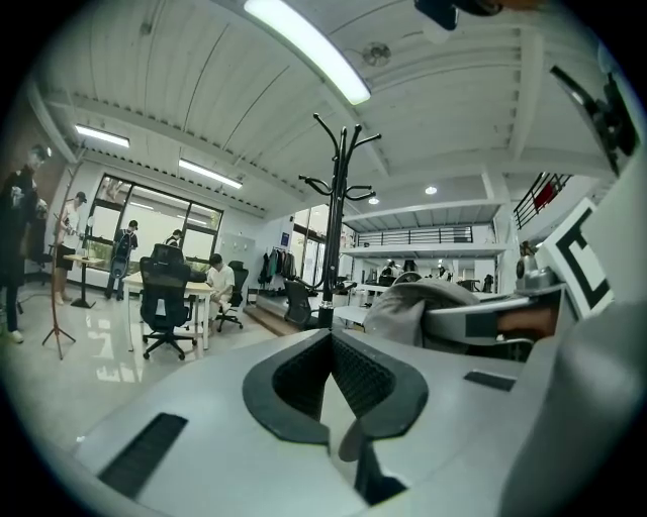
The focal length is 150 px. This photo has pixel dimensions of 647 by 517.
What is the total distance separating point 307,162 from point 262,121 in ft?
3.09

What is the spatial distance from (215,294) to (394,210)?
265.7 cm

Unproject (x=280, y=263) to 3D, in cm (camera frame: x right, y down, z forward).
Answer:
(-127.3, 16.3, 423.9)

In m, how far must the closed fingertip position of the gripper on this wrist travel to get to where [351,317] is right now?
1.73

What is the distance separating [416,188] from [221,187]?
4132 mm

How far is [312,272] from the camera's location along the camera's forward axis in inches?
221.34

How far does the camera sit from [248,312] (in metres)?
3.07

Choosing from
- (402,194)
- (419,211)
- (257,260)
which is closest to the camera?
(419,211)

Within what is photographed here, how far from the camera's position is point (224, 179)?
2.17 m

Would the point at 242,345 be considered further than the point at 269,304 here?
No

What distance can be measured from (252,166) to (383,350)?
3.13 metres

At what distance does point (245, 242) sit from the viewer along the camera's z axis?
3705mm

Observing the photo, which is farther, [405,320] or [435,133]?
[435,133]

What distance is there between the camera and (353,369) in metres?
0.07

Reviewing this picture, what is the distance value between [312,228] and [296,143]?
3.77 m

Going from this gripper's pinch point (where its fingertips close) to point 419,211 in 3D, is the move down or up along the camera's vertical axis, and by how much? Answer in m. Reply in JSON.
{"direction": "up", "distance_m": 0.536}

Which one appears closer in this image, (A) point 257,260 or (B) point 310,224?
(A) point 257,260

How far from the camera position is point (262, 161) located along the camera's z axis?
225.7 centimetres

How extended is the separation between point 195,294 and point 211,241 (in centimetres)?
293.1

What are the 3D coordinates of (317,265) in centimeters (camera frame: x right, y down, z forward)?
(-27.7, 29.2, 572.6)

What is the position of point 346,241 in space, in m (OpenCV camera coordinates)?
(0.264, -0.196, 1.902)

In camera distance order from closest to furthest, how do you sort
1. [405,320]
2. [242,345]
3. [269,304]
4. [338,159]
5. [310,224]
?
[405,320] < [338,159] < [242,345] < [269,304] < [310,224]

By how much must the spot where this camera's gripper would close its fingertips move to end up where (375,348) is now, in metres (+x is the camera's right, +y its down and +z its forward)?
(0.019, -0.005, -0.038)

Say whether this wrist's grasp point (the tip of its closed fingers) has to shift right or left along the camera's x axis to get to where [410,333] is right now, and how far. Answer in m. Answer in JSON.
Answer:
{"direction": "right", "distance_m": 0.062}

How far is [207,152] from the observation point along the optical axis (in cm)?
175.1

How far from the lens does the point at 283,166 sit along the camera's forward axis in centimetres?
238.3

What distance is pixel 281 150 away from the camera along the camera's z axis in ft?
6.64
